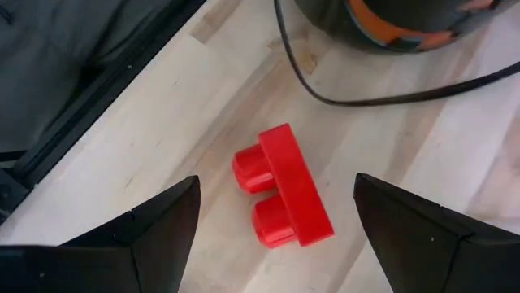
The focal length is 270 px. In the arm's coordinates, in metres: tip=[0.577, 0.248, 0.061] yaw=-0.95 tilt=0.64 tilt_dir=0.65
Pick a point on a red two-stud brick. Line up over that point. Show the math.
Red two-stud brick: pixel (284, 187)
Going straight down, the gripper lands at: (280, 194)
Gap right in the image ~ 0.002 m
Gap up in the image ~ 0.003 m
Image right, in the arm's axes = (cos(yaw), sin(yaw)) = (cos(-0.95), sin(-0.95)) = (0.582, -0.813)
Image up, in the arm's axes = (-sin(yaw), cos(yaw)) = (0.813, 0.582)
Move = gap right * image right + gap up * image up = 0.002 * (0.582, -0.813) + 0.003 * (0.813, 0.582) = (0.004, 0.000) m
Target = tip + move = (0.577, 0.248) + (0.004, 0.000) = (0.581, 0.248) m
Length of the move = sqrt(0.004**2 + 0.000**2) = 0.004 m
Lined up before the move (within 0.02 m)? 0.004 < 0.02, so yes
